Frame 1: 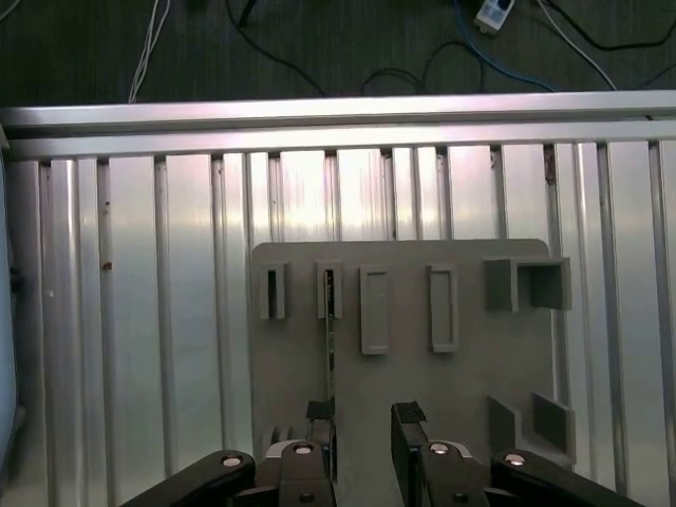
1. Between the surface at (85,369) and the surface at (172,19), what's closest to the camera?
surface at (85,369)
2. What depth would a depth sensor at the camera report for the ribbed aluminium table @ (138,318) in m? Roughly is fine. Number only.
0.29
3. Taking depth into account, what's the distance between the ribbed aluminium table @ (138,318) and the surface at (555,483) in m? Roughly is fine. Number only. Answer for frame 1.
0.27
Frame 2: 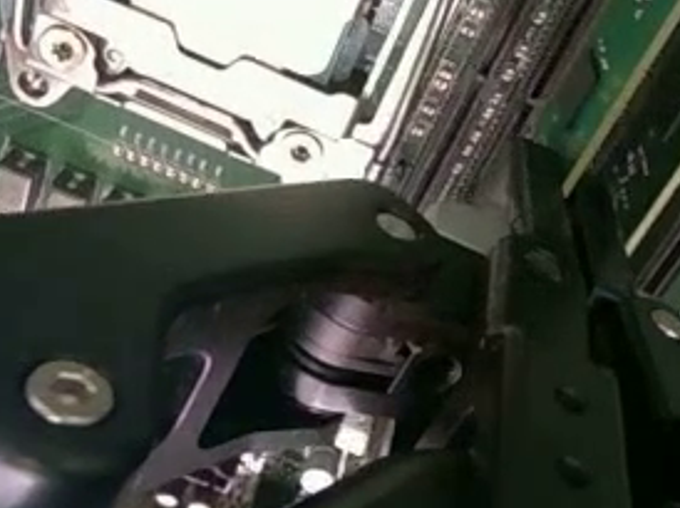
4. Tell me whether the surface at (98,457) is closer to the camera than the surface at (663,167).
yes
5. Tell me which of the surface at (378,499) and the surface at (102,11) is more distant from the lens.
surface at (102,11)
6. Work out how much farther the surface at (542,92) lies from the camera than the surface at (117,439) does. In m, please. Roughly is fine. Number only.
0.10
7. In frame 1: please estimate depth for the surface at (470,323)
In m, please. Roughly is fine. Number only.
0.29
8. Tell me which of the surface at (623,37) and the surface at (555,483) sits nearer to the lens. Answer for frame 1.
surface at (555,483)
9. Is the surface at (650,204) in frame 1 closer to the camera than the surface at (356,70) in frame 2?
no
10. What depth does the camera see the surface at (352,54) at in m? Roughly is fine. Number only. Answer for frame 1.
1.15
